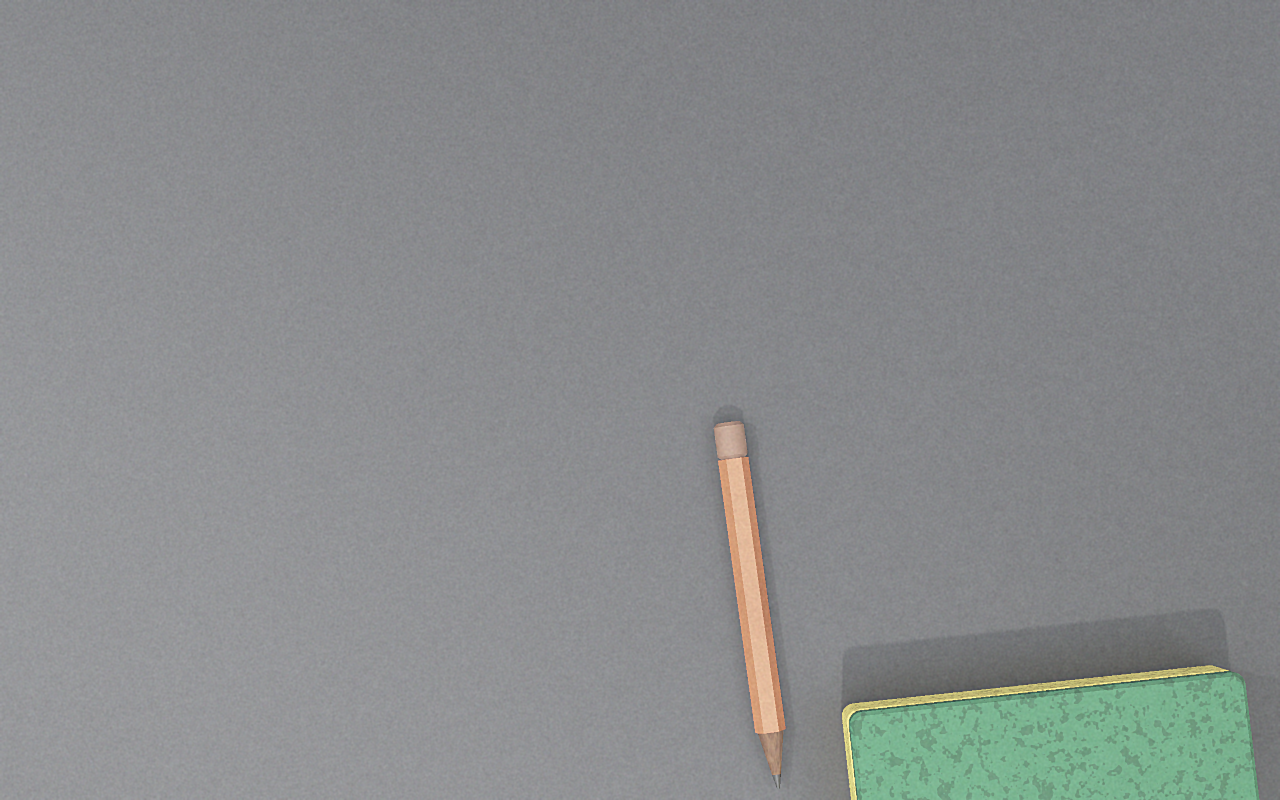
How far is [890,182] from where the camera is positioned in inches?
21.90

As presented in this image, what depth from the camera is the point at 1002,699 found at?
1.725 feet

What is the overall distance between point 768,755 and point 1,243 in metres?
0.251

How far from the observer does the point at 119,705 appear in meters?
0.550

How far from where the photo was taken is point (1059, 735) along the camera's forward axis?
1.723 feet

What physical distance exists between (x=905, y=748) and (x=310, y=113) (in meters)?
0.234

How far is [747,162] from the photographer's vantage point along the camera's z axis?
21.91 inches

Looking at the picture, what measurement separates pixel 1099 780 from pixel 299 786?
0.212 metres

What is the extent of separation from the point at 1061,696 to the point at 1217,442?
0.085 meters

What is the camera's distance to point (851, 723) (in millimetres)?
526

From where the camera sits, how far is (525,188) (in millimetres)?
556

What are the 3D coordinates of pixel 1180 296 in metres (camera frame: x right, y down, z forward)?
(0.148, -0.028, 0.555)

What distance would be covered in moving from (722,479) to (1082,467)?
3.87 inches

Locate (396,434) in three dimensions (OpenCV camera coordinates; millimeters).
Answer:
(-66, 9, 553)

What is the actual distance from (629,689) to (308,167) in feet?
0.549

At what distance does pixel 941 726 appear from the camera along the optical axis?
525mm

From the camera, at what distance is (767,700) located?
542 mm

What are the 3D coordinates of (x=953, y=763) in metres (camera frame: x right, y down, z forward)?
(0.081, 0.094, 0.525)
